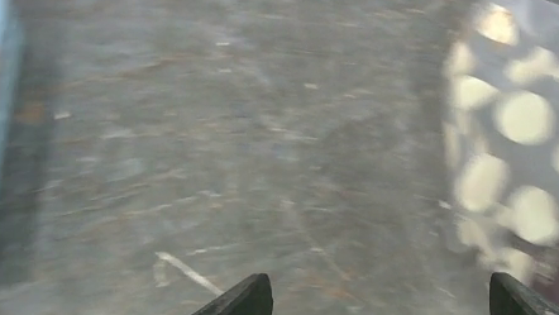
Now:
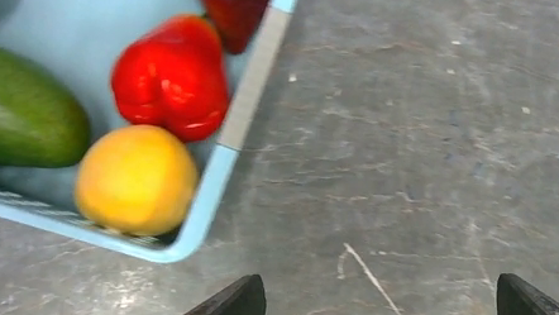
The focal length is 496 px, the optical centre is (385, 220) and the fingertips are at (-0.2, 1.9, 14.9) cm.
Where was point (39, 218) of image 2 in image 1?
out of view
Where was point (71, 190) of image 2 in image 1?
out of view
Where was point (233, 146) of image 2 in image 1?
out of view
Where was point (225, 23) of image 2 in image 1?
out of view
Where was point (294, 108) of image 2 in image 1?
[70, 141]
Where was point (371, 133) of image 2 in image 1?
[158, 145]
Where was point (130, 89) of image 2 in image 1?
out of view
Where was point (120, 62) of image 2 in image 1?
out of view
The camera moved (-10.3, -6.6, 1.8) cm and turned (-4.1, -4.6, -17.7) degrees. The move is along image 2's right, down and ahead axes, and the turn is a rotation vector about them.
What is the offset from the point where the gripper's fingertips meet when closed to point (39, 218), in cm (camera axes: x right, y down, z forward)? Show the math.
Match in image 1: out of view, so can't triangulate
Estimated depth ~ 22.0 cm
Right of the camera ~ -15.6 cm
Down from the camera ~ -0.1 cm
From the fingertips = (right, down, depth) - fingertips = (-15.6, -0.1, 22.0) - (-0.2, 1.9, 14.9) = (-15.4, -2.0, 7.1) cm
Between the fingers? no
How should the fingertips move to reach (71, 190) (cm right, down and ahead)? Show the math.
Match in image 1: out of view, so can't triangulate
Estimated depth ~ 29.0 cm
Right of the camera ~ -18.7 cm
Down from the camera ~ -1.8 cm
From the fingertips = (right, down, depth) - fingertips = (-18.7, -1.8, 29.0) - (-0.2, 1.9, 14.9) = (-18.5, -3.7, 14.1) cm
Between the fingers? no
